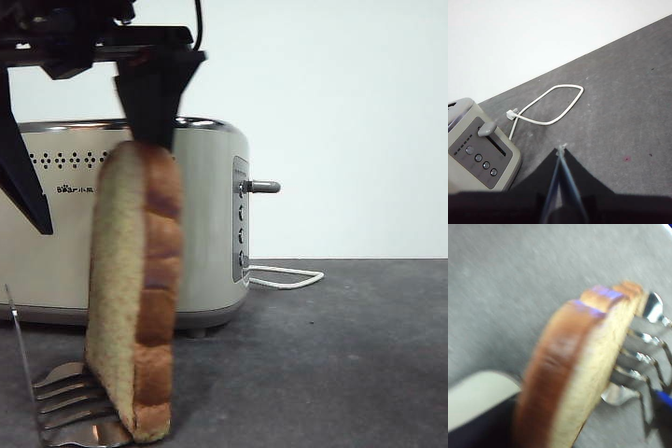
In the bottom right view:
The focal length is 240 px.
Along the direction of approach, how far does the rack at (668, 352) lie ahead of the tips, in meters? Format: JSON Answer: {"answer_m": 0.090}
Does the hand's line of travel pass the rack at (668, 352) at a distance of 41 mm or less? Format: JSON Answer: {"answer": false}
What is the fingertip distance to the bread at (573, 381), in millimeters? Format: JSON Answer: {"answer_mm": 49}
